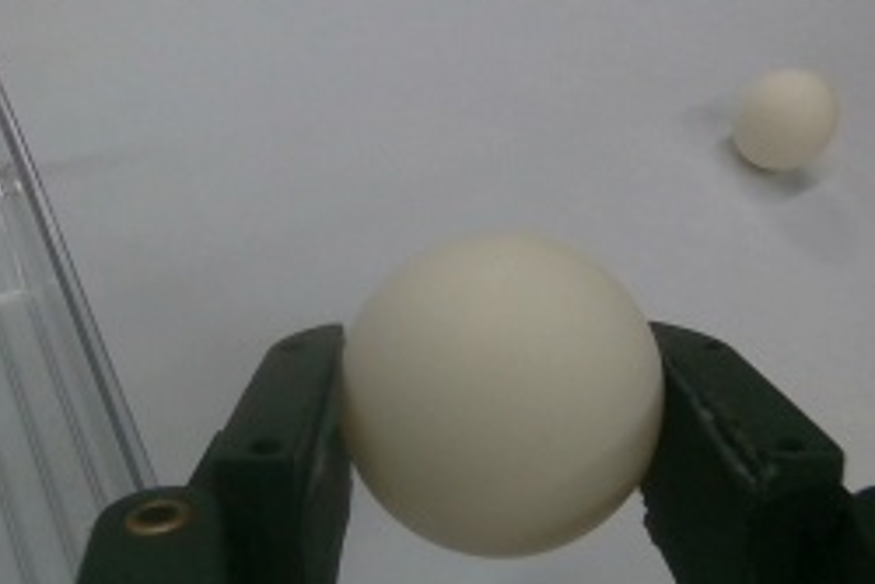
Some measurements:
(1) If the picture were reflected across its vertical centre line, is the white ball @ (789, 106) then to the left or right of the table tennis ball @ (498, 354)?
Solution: left
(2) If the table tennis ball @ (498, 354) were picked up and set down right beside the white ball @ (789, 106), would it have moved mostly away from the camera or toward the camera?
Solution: away from the camera
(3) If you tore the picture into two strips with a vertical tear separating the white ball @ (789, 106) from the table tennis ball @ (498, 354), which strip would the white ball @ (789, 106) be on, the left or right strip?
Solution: right
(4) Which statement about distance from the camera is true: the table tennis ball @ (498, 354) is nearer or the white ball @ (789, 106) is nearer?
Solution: the table tennis ball is nearer
